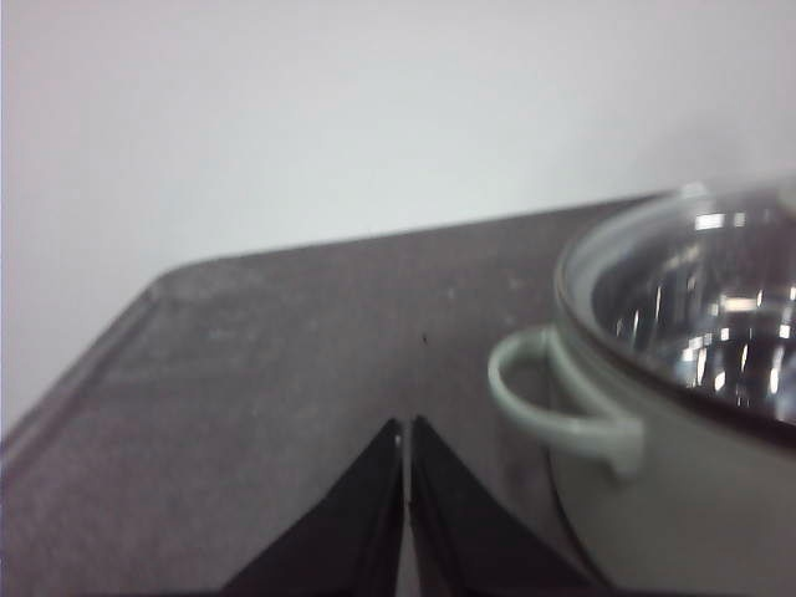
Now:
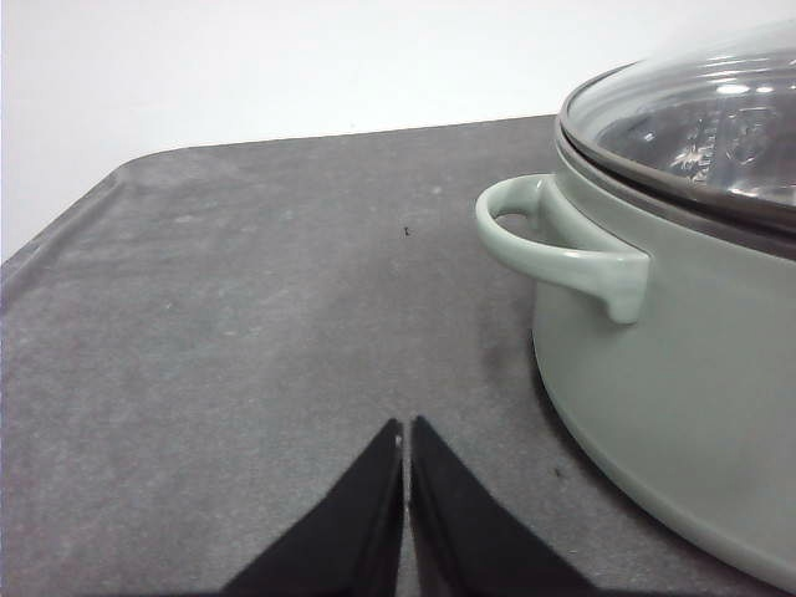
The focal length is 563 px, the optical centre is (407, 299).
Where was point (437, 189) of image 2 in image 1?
[451, 293]
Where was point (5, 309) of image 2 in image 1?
[55, 435]
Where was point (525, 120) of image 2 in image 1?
[530, 216]
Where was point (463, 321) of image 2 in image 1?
[484, 435]
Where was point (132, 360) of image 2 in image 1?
[175, 486]
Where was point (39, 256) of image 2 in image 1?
[83, 378]
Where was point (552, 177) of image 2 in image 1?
[556, 331]
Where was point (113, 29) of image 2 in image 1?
[149, 158]
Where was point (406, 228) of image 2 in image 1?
[424, 335]
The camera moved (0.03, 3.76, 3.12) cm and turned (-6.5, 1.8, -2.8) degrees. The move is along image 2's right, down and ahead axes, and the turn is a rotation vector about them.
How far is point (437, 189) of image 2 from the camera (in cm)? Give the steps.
In image 1: (451, 293)
Lens distortion: small
With the camera's turn undone = (451, 293) rotated by (6.5, -1.8, 2.8) degrees = (435, 231)
Disparity in y = 231 - 189 = 42 px
Pixels from centre = 231 - 299 = -68 px
Depth = (focal length * move down - pixels from centre * move ahead) / disparity = (563 * 3.76 - (-68) * 3.12) / 42 = (2116.88 - (-212.16)) / 42 = 2329.04 / 42 = 55.5 cm
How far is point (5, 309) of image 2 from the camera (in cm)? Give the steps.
In image 1: (55, 435)
Lens distortion: small
With the camera's turn undone = (55, 435) rotated by (6.5, -1.8, 2.8) degrees = (32, 353)
Disparity in y = 353 - 309 = 44 px
Pixels from centre = 353 - 299 = 54 px
Depth = (focal length * move down - pixels from centre * move ahead) / disparity = (563 * 3.76 - 54 * 3.12) / 44 = (2116.88 - 168.48) / 44 = 1948.4 / 44 = 44.3 cm
